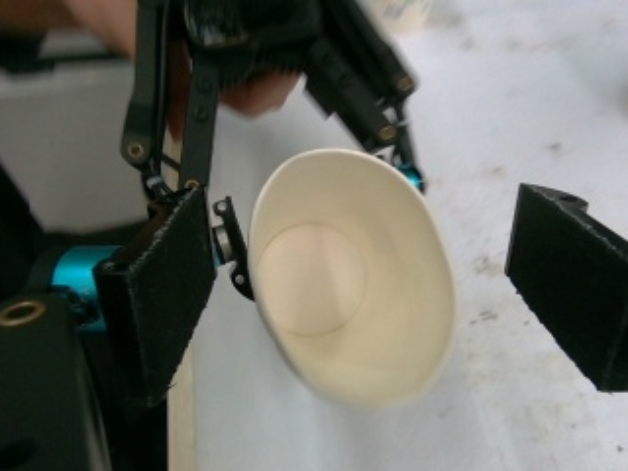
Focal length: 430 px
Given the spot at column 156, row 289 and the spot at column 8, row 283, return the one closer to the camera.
spot at column 156, row 289

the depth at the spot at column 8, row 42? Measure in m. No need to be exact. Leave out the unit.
0.33

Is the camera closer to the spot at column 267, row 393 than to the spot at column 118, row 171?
yes

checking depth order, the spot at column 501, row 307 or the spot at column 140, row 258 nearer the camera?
spot at column 140, row 258

